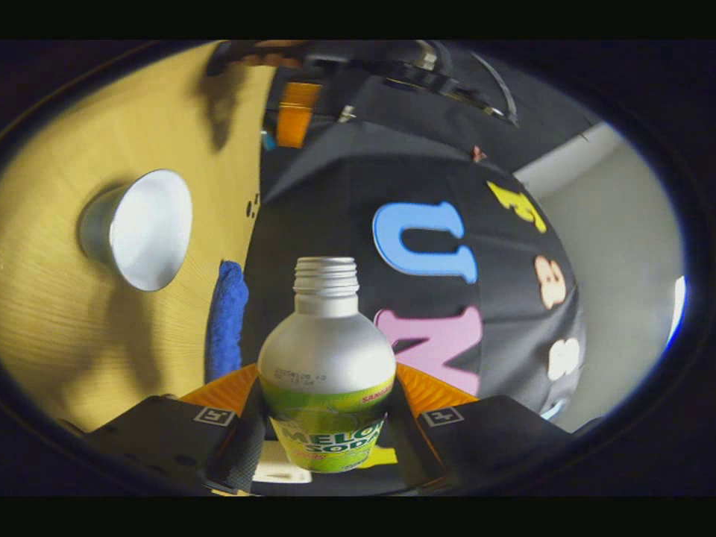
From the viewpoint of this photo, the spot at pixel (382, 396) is 3.5in away.
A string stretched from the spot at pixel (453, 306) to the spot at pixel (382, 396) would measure 20.3in.
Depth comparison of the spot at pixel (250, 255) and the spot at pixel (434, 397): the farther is the spot at pixel (250, 255).
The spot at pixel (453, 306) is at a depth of 21.5in.
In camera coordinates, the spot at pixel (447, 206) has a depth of 25.7in.
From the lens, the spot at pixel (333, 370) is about 3.2in away.
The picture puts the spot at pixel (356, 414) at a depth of 3.2in.
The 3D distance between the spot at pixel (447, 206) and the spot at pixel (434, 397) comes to 27.2in.
